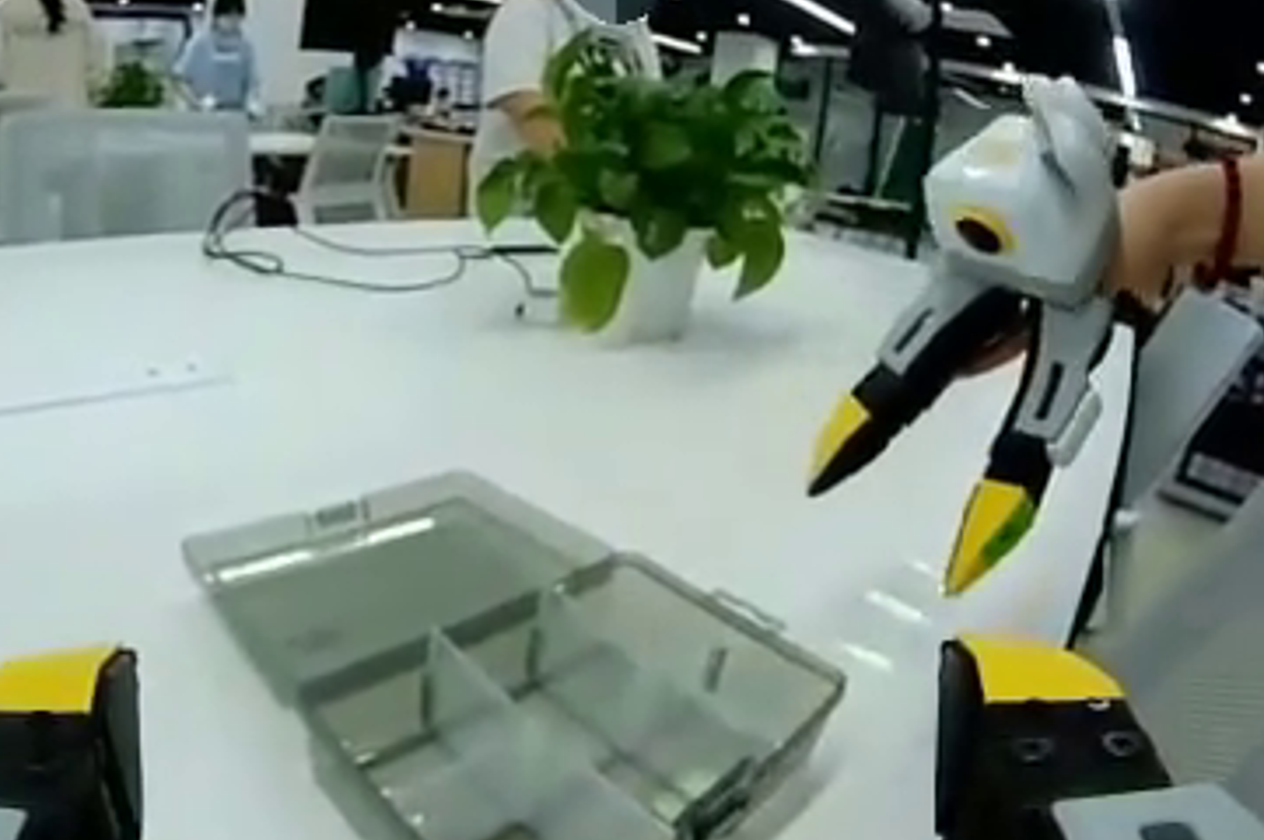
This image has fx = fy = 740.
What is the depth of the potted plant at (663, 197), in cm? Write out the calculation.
True size ~ 28.1 cm
Edges: (520, 156), (783, 232)
Size in the image = sqrt((783 - 520)**2 + (232 - 156)**2) = 274 px
Depth = focal length * true size / size in the image = 740 * 28.1 / 274 = 75.9 cm
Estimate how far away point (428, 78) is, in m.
5.585
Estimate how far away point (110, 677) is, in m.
0.086
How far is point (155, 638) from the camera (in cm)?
27.0
